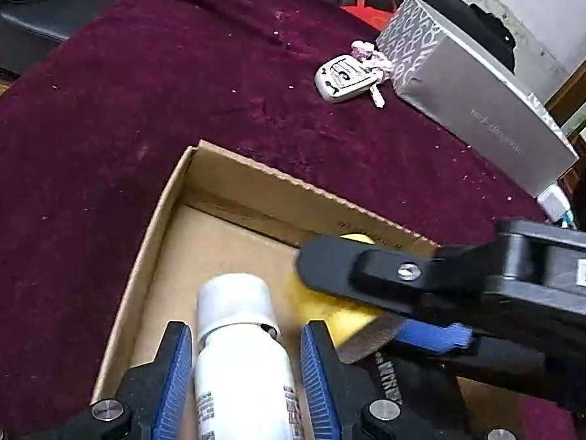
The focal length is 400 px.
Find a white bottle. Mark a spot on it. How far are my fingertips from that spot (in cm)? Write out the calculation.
Where the fingertips would meet: at (241, 337), depth ~ 13.1 cm
White bottle: at (249, 424), depth ~ 10.2 cm
Forward = object depth - fingertip depth = 10.2 - 13.1 = -2.9 cm
Right of the fingertips ~ 0.2 cm
Down from the fingertips ~ 1.8 cm
Distance = sqrt(forward**2 + right**2 + down**2) = sqrt((-2.9)**2 + 0.2**2 + 1.8**2) = 3.4 cm
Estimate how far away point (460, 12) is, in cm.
118.8
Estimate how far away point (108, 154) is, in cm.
17.7
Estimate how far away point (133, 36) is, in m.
0.24
